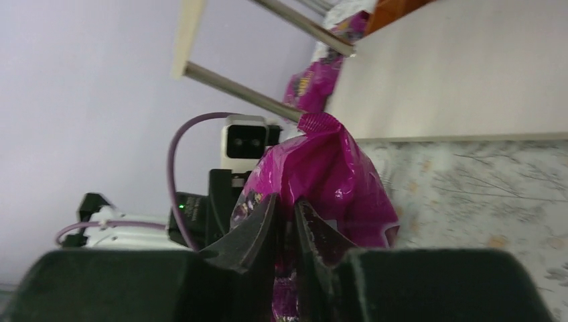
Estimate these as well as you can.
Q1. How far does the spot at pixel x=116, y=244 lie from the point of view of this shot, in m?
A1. 0.401 metres.

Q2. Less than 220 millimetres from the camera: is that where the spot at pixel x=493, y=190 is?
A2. No.

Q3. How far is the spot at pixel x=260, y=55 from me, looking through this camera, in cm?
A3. 88.5 centimetres.

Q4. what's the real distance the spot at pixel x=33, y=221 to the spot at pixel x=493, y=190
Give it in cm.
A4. 94.3 centimetres.

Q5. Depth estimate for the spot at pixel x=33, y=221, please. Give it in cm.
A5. 70.7 centimetres.

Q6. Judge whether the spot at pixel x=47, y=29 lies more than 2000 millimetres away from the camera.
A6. No.

